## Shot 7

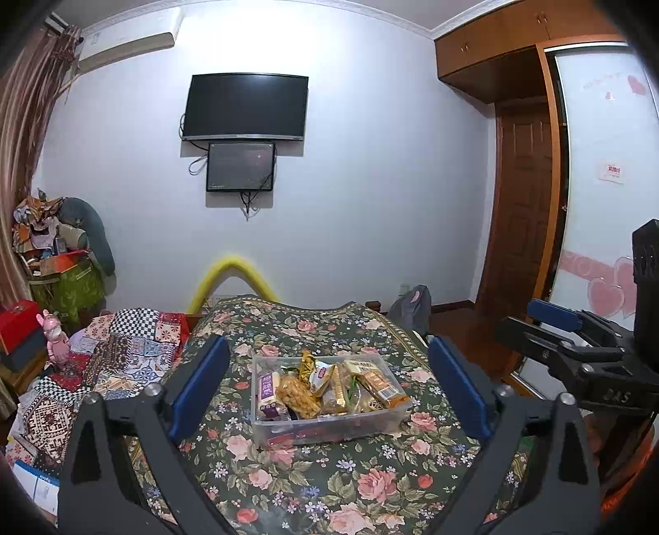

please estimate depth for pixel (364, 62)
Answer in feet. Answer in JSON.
{"answer_ft": 4.3}
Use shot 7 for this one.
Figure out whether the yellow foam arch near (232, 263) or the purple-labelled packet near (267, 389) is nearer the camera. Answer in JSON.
{"answer": "purple-labelled packet"}
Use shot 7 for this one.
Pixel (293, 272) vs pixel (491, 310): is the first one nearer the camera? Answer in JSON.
{"answer": true}
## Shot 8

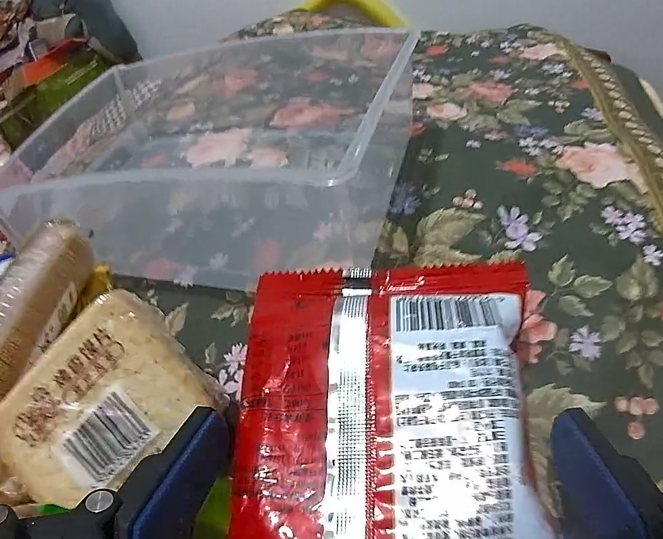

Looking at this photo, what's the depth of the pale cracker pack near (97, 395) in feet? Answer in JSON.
{"answer_ft": 0.4}
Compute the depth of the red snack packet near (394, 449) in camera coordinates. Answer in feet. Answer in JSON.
{"answer_ft": 0.3}
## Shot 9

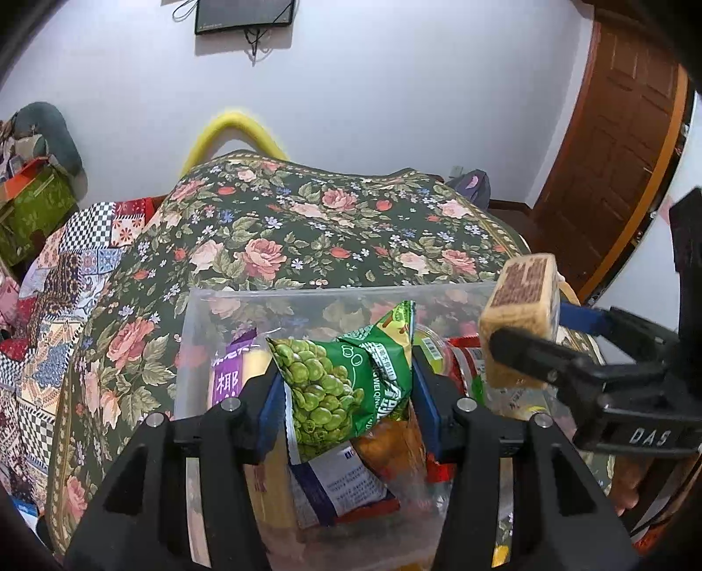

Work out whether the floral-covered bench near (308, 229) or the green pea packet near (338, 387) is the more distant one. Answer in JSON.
{"answer": "floral-covered bench"}
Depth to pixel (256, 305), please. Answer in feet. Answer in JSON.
{"answer_ft": 0.5}
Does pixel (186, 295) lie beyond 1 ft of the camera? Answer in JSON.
{"answer": false}
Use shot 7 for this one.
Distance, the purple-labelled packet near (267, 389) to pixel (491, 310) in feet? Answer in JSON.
{"answer_ft": 7.3}
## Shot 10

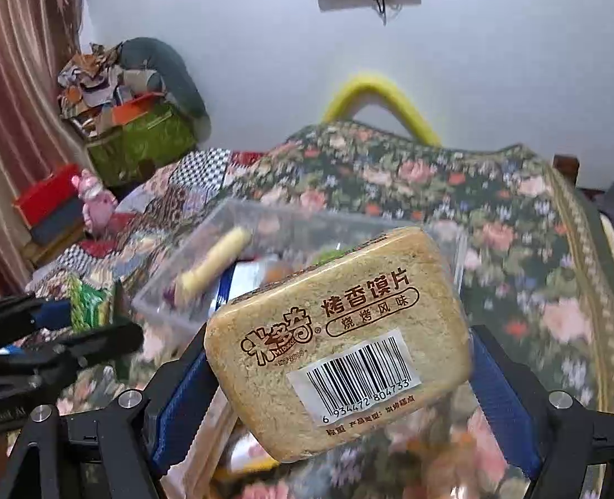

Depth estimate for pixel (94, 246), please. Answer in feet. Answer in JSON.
{"answer_ft": 3.0}
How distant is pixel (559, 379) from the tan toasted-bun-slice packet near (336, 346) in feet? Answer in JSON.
{"answer_ft": 0.8}
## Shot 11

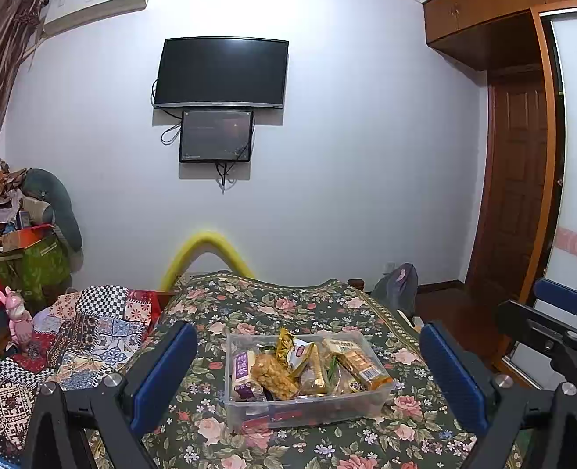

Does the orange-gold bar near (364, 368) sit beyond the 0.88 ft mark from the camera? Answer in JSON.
{"answer": true}
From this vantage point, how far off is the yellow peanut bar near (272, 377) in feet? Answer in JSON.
{"answer_ft": 1.1}
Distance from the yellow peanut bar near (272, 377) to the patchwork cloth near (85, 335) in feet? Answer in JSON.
{"answer_ft": 2.7}
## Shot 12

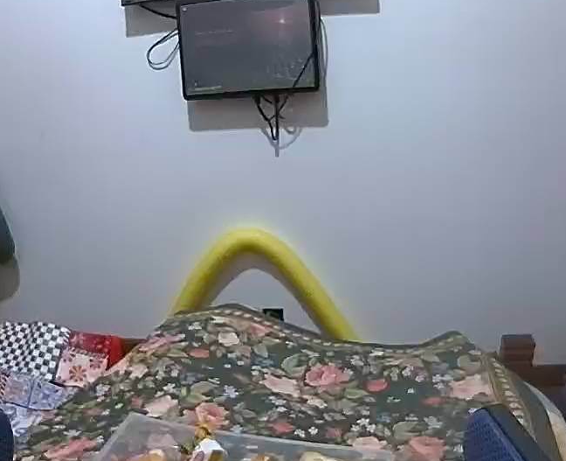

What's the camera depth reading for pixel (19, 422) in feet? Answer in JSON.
{"answer_ft": 3.2}
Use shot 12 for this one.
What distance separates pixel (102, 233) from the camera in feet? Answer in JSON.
{"answer_ft": 5.6}
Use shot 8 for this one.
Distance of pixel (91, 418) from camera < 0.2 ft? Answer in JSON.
{"answer": false}
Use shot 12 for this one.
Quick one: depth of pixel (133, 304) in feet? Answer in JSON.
{"answer_ft": 5.8}
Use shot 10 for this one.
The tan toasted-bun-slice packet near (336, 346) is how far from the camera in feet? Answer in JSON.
{"answer_ft": 0.3}
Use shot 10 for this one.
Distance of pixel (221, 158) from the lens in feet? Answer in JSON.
{"answer_ft": 3.3}
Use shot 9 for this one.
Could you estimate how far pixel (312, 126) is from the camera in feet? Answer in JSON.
{"answer_ft": 3.6}
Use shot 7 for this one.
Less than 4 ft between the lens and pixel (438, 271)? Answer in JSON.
{"answer": false}
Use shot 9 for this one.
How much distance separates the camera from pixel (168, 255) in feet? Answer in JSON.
{"answer_ft": 0.9}
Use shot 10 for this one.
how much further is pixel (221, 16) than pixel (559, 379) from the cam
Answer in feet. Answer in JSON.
{"answer_ft": 3.6}
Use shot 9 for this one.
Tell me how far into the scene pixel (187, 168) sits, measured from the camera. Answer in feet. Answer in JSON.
{"answer_ft": 3.4}
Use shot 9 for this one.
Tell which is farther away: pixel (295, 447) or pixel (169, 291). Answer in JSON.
{"answer": "pixel (169, 291)"}
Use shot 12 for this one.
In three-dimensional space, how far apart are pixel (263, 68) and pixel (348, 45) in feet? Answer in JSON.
{"answer_ft": 0.8}
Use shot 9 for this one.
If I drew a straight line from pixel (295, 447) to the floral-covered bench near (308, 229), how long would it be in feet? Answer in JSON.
{"answer_ft": 0.9}
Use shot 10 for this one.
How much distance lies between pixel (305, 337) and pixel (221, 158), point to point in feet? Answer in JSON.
{"answer_ft": 3.3}
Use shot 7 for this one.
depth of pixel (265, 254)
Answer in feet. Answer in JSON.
{"answer_ft": 5.1}
